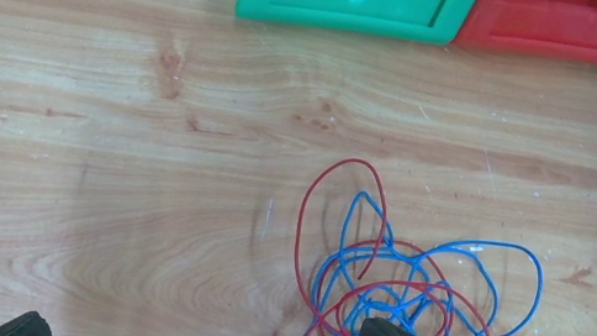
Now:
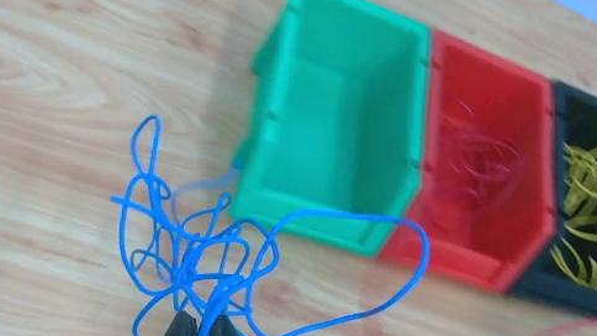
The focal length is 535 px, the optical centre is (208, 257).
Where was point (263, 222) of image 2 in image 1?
[289, 16]
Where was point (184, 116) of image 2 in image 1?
out of view
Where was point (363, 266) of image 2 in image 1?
[432, 59]
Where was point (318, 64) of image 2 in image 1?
out of view
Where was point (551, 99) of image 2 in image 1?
out of view
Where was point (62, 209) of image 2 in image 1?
[8, 46]
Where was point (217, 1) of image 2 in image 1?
out of view
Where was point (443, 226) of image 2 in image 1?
out of view
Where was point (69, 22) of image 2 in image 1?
out of view
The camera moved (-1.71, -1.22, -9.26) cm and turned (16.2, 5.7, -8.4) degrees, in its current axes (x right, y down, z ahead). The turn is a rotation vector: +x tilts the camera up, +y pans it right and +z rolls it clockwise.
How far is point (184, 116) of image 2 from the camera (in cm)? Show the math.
Match in image 1: out of view, so can't triangulate
Depth ≈ 42.5 cm
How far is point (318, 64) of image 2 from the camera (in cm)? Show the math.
Match in image 1: out of view, so can't triangulate
Depth ≈ 46.7 cm
